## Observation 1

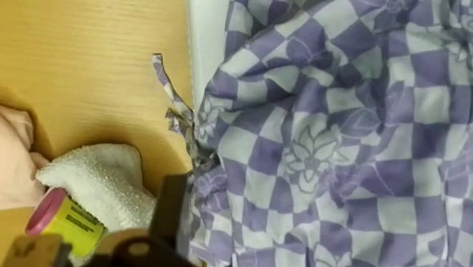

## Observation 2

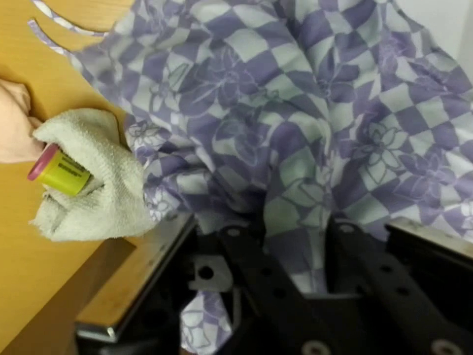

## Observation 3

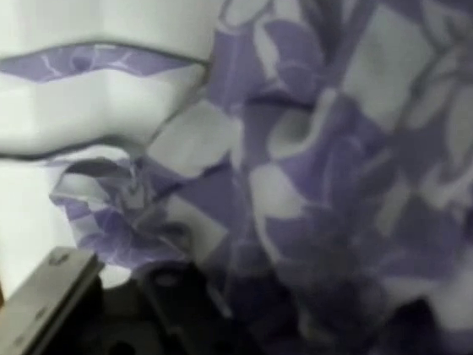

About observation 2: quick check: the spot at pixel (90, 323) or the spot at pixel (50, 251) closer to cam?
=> the spot at pixel (90, 323)
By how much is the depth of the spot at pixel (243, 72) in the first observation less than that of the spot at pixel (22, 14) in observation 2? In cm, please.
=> 14.8cm
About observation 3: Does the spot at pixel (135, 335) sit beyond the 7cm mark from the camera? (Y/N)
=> Y
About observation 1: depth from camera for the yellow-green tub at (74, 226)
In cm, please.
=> 48.9cm
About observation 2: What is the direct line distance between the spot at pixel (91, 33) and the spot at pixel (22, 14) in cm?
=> 7.5cm
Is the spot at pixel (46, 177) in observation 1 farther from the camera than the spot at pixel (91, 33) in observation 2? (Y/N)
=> Y
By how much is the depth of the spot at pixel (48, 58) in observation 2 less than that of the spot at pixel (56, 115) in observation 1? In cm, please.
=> 10.1cm
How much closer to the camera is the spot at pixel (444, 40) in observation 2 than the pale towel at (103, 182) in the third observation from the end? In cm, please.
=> 20.9cm
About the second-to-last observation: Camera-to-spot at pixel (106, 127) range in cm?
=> 42.7cm
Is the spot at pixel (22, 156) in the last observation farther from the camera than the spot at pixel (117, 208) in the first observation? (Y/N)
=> N
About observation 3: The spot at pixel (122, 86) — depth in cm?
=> 16.5cm
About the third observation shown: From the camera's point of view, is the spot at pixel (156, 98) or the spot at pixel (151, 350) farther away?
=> the spot at pixel (156, 98)
